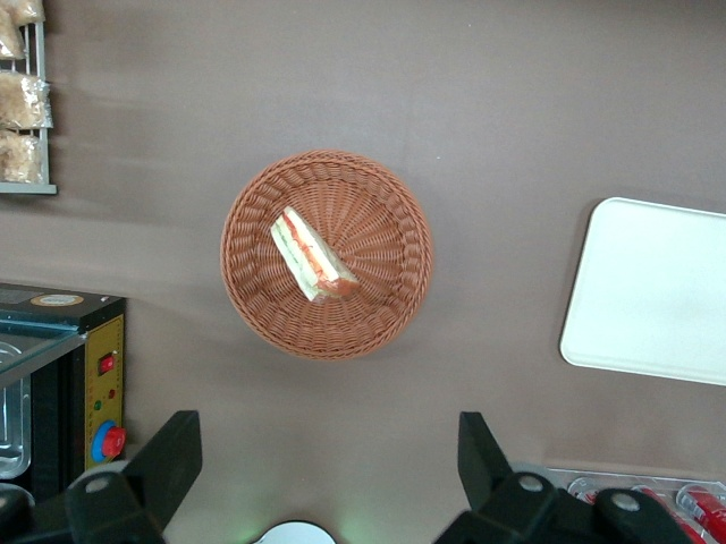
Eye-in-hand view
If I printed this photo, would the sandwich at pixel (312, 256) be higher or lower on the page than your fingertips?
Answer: higher
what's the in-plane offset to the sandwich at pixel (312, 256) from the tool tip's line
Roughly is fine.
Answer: left: 5cm, up: 1cm
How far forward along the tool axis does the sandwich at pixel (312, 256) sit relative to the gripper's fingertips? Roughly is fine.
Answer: 40cm
